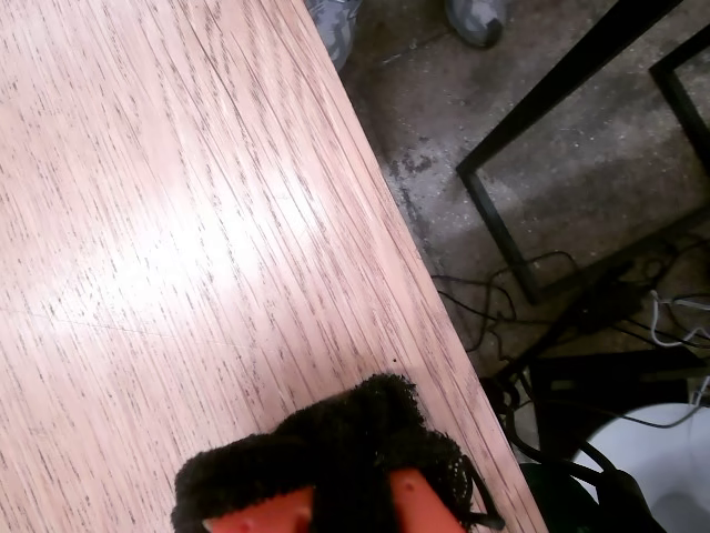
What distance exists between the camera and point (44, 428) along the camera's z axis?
0.09 m

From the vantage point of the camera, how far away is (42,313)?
0.09m

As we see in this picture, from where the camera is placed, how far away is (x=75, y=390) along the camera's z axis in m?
0.09
